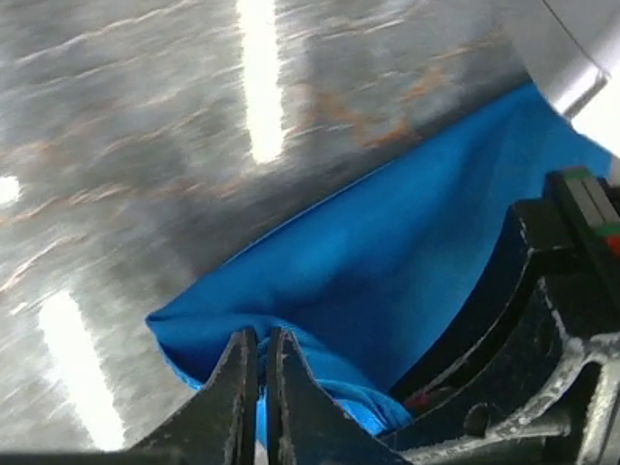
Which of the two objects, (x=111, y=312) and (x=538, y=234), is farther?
(x=111, y=312)

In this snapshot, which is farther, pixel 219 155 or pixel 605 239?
pixel 219 155

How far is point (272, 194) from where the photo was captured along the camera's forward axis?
18.1 centimetres

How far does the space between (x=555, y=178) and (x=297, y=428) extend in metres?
0.106

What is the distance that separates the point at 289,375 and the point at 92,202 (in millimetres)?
81

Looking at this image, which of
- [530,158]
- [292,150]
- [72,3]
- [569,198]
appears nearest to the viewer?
[72,3]

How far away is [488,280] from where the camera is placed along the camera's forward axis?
16.6 cm

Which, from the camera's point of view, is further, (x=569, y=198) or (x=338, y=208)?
(x=338, y=208)

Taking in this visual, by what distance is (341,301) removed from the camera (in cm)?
19.7

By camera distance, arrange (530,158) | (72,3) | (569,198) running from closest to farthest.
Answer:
(72,3)
(569,198)
(530,158)

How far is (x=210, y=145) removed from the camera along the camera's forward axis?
164 mm

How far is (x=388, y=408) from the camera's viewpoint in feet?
0.583

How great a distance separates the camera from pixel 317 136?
0.175 metres

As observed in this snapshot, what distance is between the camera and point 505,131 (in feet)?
0.637

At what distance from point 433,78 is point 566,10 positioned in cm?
6.4

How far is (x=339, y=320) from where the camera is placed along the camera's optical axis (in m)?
0.196

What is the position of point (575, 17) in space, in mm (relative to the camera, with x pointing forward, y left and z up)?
(110, -46, 37)

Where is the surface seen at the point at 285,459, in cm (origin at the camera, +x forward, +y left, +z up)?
(7.5, 0.3, -2.8)

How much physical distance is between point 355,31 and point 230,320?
3.29 inches

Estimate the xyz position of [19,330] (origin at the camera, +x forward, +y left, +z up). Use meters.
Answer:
(0.178, 0.088, -0.029)

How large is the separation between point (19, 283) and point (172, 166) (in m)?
0.056

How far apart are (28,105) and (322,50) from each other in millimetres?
73

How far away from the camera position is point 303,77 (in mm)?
162
